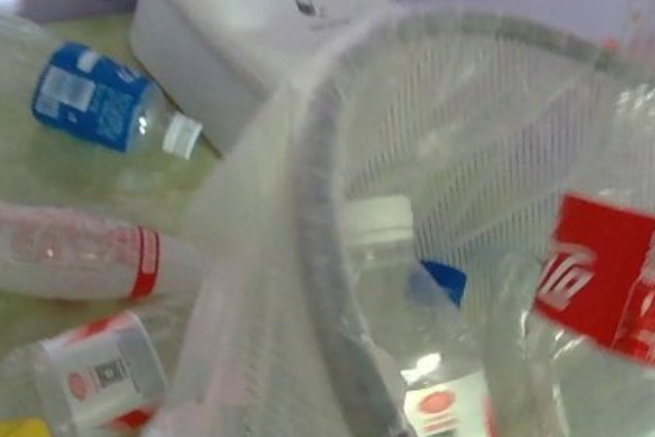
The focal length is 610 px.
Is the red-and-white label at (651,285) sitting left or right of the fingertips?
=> right
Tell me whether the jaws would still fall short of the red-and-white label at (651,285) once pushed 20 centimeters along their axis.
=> no
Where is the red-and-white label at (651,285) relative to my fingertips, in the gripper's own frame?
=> right by 9.2 centimeters, down by 3.8 centimeters, forward by 9.1 centimeters
